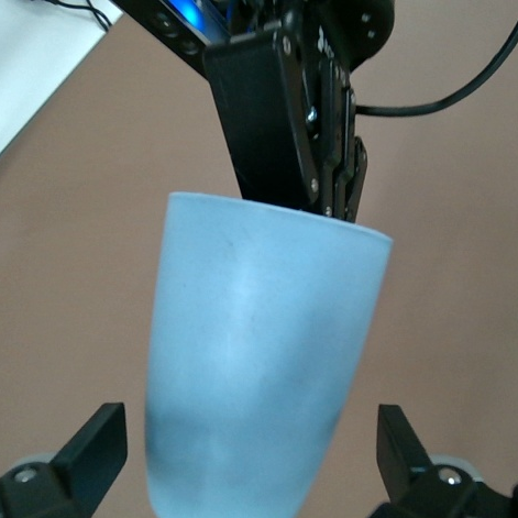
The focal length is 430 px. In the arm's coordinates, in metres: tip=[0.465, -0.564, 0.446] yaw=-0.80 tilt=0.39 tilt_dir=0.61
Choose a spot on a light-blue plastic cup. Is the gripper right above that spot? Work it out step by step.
Light-blue plastic cup: pixel (266, 291)
Spot straight below the gripper: (251, 429)
Offset right in the picture ~ 0.004 m
Offset up in the picture ~ 0.043 m
Picture right, in the arm's axes = (cos(yaw), sin(yaw)) = (cos(-0.80), sin(-0.80)) = (0.697, -0.717)
Picture up, in the arm's axes = (-sin(yaw), cos(yaw)) = (0.717, 0.697)
Move = offset right * picture right + offset up * picture up = 0.004 * (0.697, -0.717) + 0.043 * (0.717, 0.697) = (0.034, 0.027) m
Goal = tip + move = (0.465, -0.564) + (0.034, 0.027) = (0.499, -0.537) m
Length of the move = sqrt(0.034**2 + 0.027**2) = 0.043 m
Lined up (within 0.02 m)? 0.043 >= 0.02, so no
